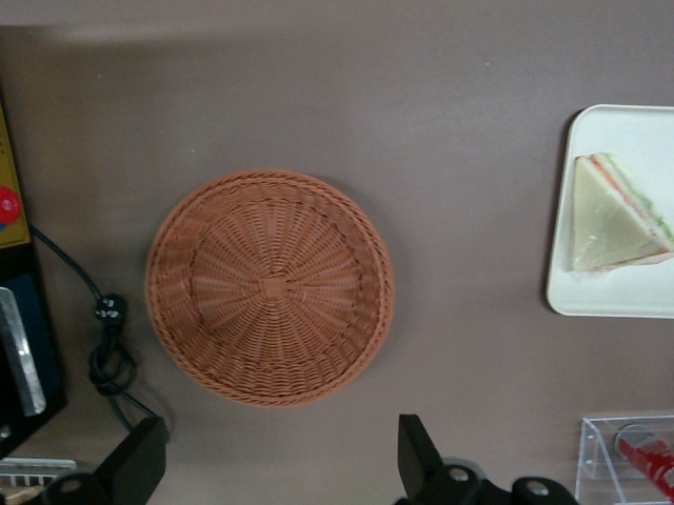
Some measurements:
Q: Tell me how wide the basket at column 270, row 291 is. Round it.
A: 29 centimeters
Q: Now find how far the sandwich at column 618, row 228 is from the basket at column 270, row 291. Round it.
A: 43 centimeters
